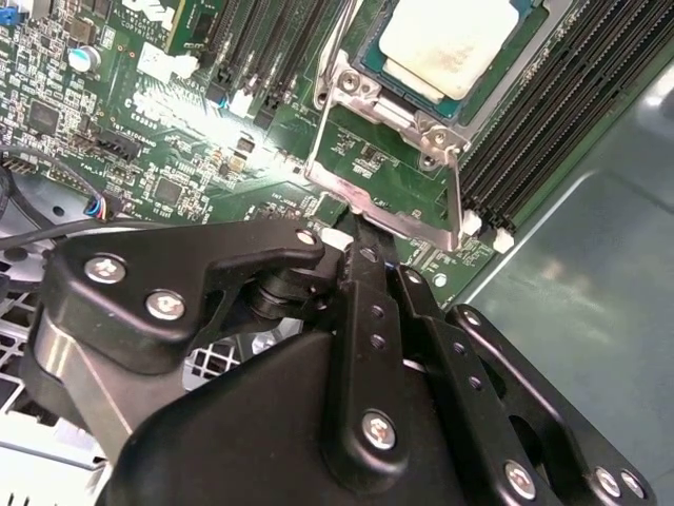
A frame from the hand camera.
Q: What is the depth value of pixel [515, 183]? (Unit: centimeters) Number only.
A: 19.9
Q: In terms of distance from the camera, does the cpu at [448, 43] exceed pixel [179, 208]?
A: no
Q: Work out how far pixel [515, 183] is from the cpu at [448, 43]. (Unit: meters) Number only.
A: 0.074
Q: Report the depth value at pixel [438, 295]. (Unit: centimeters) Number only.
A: 23.7
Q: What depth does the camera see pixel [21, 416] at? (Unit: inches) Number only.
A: 6.7
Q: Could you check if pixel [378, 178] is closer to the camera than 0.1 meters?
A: no
